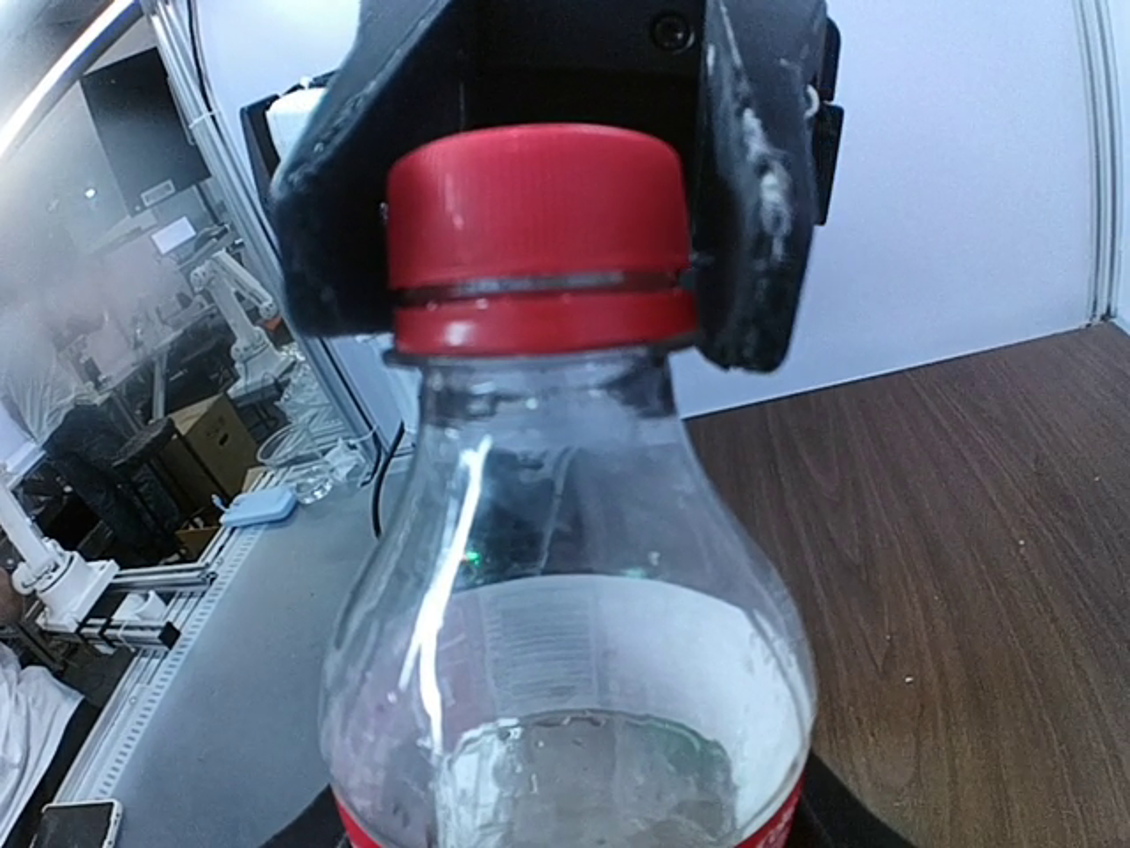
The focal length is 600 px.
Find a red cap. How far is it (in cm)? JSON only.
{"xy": [535, 239], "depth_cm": 4.9}
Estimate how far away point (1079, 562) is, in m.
0.328
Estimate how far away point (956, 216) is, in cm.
54.2
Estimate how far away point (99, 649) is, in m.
0.662
